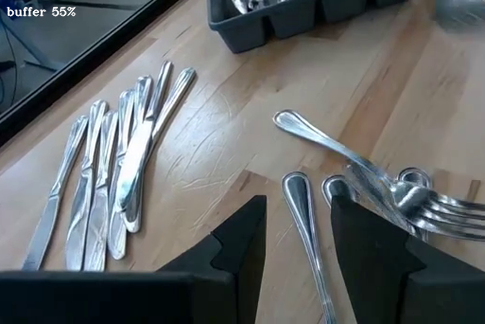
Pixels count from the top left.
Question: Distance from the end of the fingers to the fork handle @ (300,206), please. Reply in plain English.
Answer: The fork handle @ (300,206) sits 10.7 centimetres from the gripper's fingertips.

